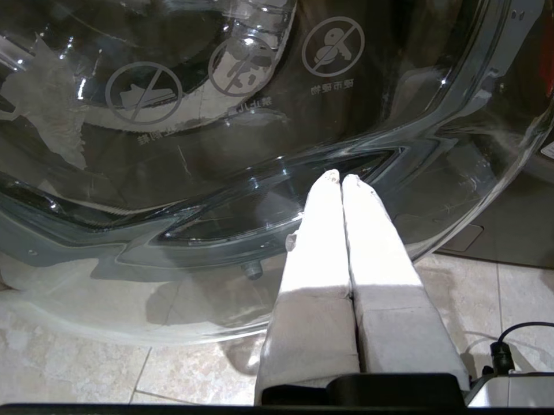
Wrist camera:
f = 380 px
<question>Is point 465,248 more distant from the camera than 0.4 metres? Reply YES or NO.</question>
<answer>YES</answer>
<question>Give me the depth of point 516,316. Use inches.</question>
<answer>27.6 inches</answer>
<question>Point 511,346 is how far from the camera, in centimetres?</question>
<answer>67.5 centimetres</answer>
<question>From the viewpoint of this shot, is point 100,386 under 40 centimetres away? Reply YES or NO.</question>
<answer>NO</answer>
